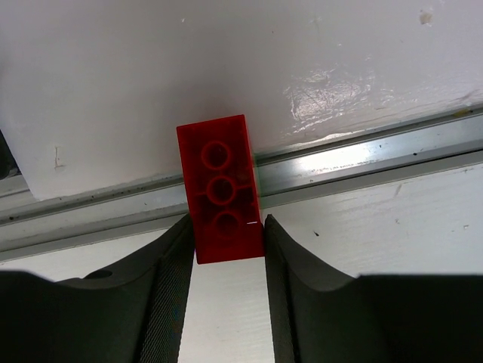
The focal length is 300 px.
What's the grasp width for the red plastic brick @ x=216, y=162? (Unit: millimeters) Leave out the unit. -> 31
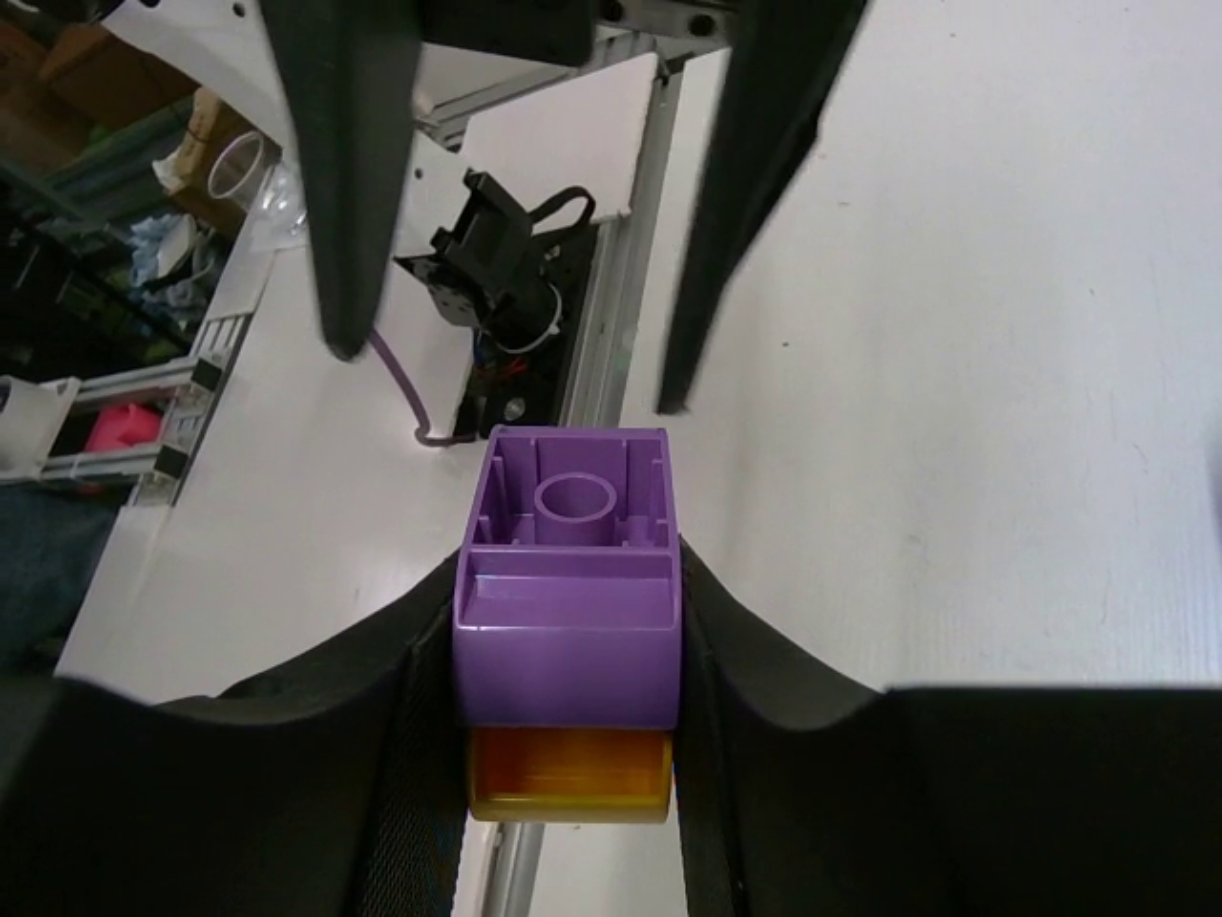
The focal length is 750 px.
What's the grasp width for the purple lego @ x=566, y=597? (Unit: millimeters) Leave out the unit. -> 31
